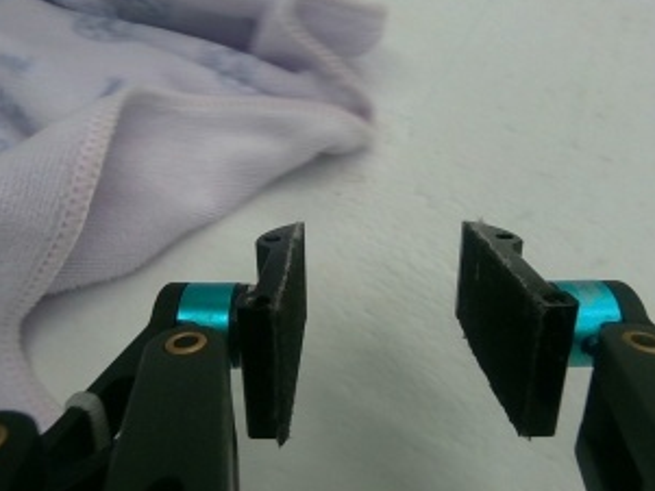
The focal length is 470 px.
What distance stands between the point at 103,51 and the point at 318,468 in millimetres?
163

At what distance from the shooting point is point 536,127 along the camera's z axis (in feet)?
0.592

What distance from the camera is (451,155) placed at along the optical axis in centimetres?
17.3

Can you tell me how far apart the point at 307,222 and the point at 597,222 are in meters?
0.096

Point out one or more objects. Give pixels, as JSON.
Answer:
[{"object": "hem", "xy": [90, 148]}]

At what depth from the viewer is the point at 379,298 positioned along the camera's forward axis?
0.141 metres

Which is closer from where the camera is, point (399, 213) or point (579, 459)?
point (579, 459)

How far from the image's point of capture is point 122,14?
0.186 m

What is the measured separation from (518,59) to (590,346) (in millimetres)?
166

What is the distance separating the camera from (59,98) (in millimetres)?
165

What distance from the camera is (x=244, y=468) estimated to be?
116mm

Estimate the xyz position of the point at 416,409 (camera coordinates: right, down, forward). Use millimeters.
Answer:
(23, 43, 123)

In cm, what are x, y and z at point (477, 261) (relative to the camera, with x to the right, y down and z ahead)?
(3.0, 0.3, 9.5)

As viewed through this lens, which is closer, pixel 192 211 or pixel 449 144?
pixel 192 211

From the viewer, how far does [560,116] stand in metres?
0.184

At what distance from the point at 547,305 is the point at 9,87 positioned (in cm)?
18.9

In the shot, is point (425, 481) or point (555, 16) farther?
point (555, 16)

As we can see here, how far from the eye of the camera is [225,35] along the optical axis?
183mm
